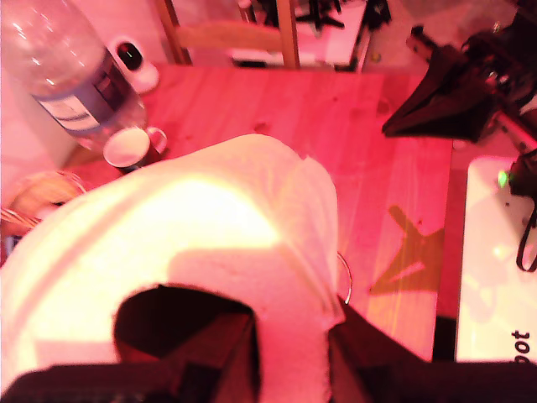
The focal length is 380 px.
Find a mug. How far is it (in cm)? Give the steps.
Location: (131, 149)
Endpoints: (104, 159), (165, 135)
Span in the image = sqrt((165 - 104)^2 + (159 - 135)^2) = 66 px
Actual span ≈ 11.8 cm
Distance = focal length * actual span / span in the image = 380 * 11.8 / 66 = 67.9 cm
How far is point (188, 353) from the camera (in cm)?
8.3
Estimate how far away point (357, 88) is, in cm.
73.9
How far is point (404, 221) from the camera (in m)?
0.584
